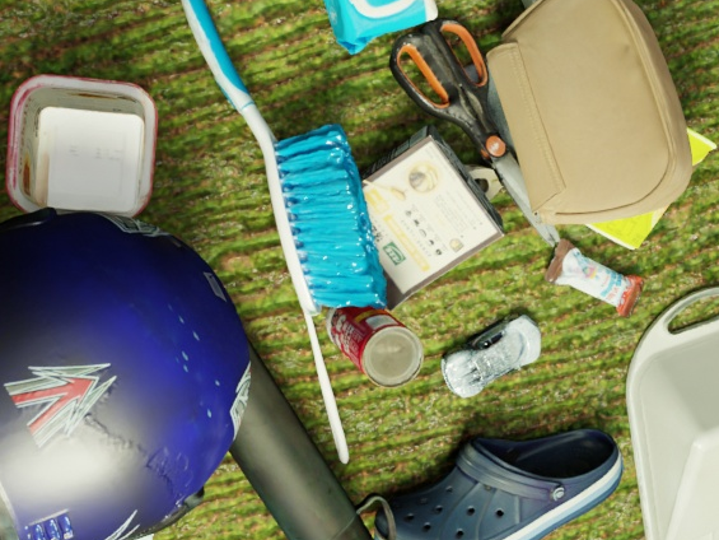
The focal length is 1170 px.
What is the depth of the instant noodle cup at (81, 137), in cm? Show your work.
Edges: (7, 144), (155, 144)
Real size ≈ 11.6 cm
Size in the image = 155 - 7 = 148 px
Distance from the camera = focal length × real size / size in the image = 1170 × 11.6 / 148 = 91.7 cm
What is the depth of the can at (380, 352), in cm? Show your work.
Edges: (330, 309), (408, 381)
Real size ≈ 9.2 cm
Size in the image = √((408 - 330)² + (381 - 309)²) = 106 px
Distance from the camera = focal length × real size / size in the image = 1170 × 9.2 / 106 = 101.5 cm
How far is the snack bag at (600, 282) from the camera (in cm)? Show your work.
Edges: (552, 258), (638, 298)
Real size ≈ 9.1 cm
Size in the image = √((638 - 552)² + (298 - 258)²) = 95 px
Distance from the camera = focal length × real size / size in the image = 1170 × 9.1 / 95 = 112.1 cm
